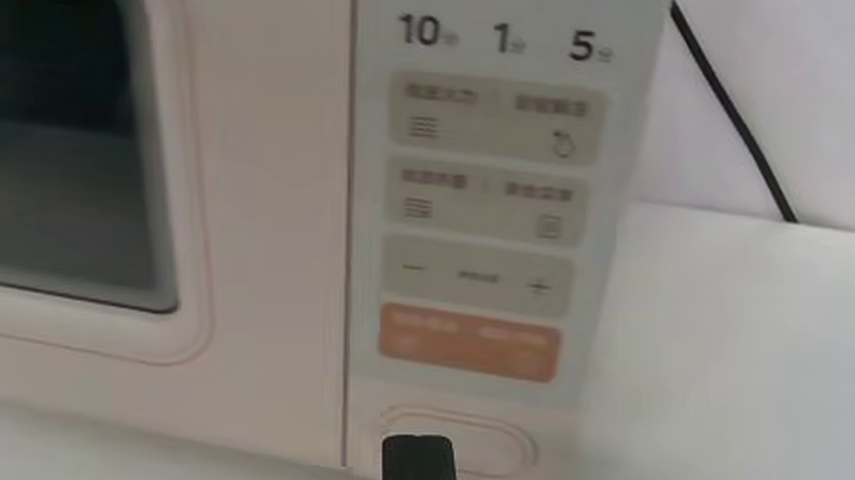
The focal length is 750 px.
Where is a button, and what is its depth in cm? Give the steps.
Pixel: (424, 269)
Opposite edges: (384, 263), (570, 290)
Size in the image = sqrt((570 - 384)^2 + (290 - 263)^2) = 188 px
True size ≈ 5.7 cm
Depth = focal length * true size / size in the image = 750 * 5.7 / 188 = 22.7 cm
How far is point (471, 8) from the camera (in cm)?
19.0
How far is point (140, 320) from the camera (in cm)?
27.3
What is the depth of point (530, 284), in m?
0.226
